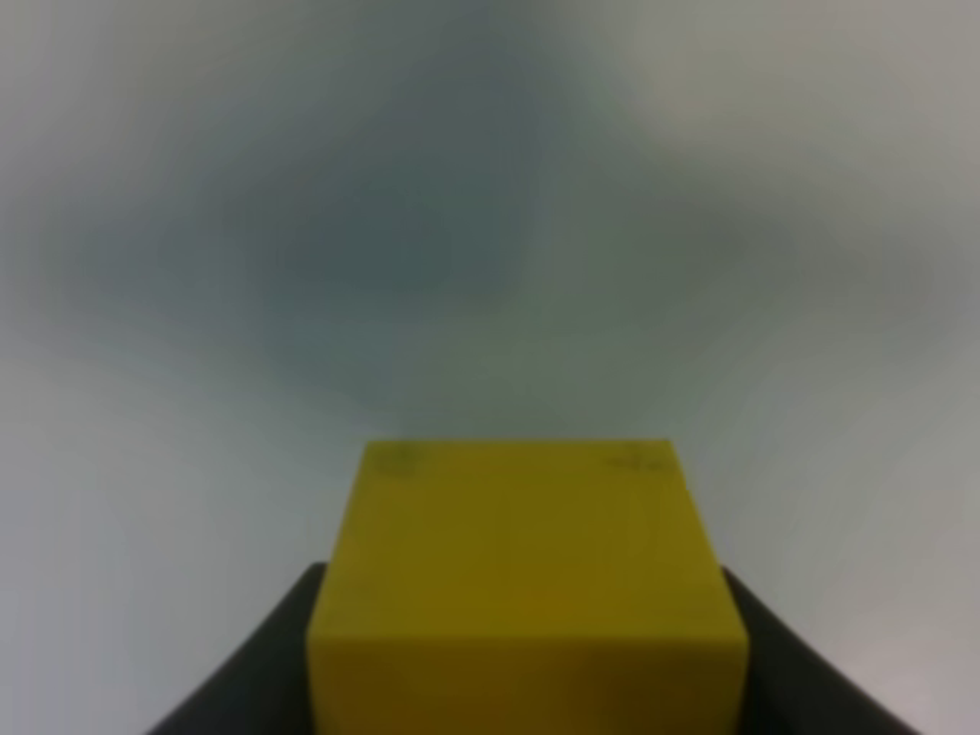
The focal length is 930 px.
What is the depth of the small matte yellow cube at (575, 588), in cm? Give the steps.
True size ≈ 4.3 cm
Edge pixels: (322, 588), (726, 588)
Apparent size = 726 - 322 = 404 px
Distance = focal length * true size / apparent size = 930 * 4.3 / 404 = 9.9 cm
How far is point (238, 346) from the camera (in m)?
0.178
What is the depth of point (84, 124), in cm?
16.3
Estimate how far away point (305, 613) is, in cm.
10.4
